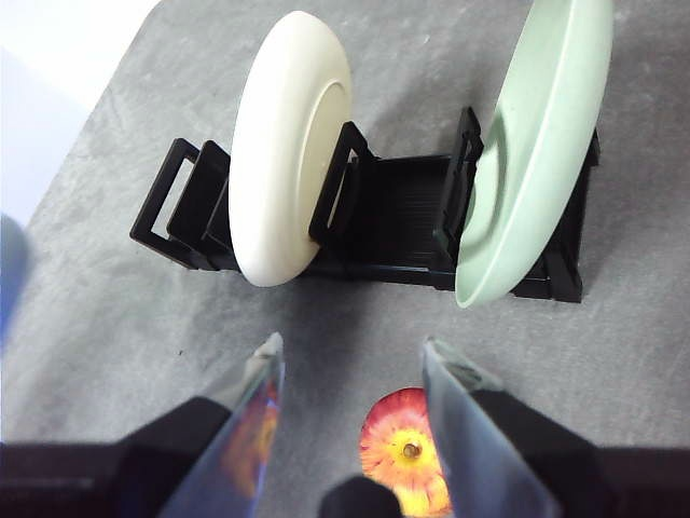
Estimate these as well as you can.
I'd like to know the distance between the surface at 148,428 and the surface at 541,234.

Approximately 7.1 in.

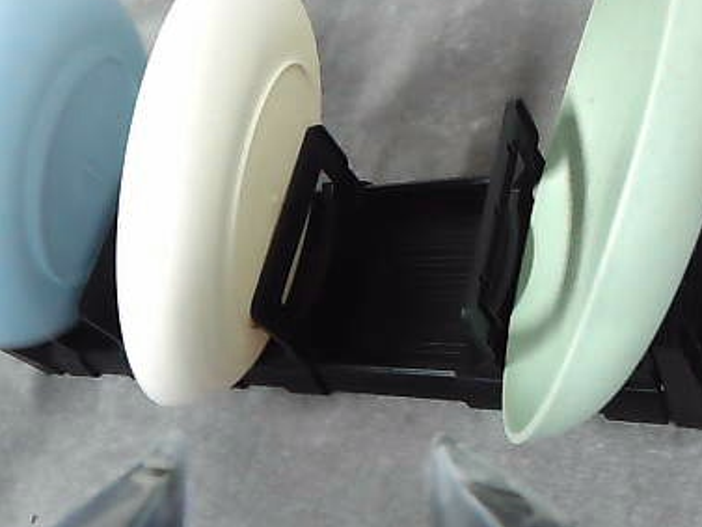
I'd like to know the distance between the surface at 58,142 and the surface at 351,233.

Approximately 6.0 in.

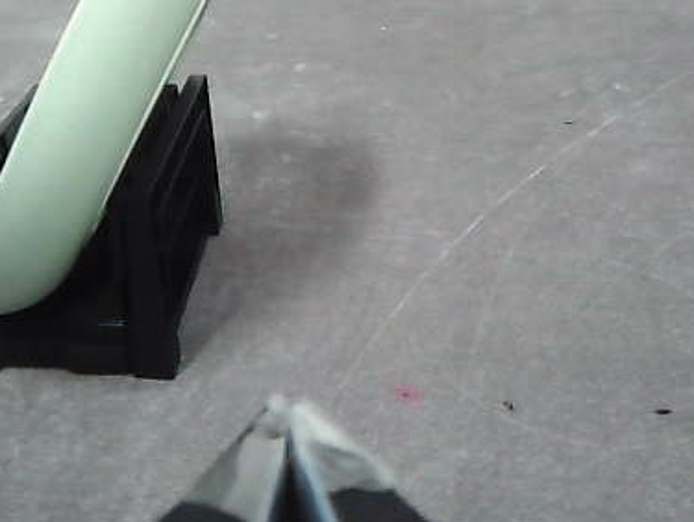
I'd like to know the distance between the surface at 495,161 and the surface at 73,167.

Approximately 10.9 in.

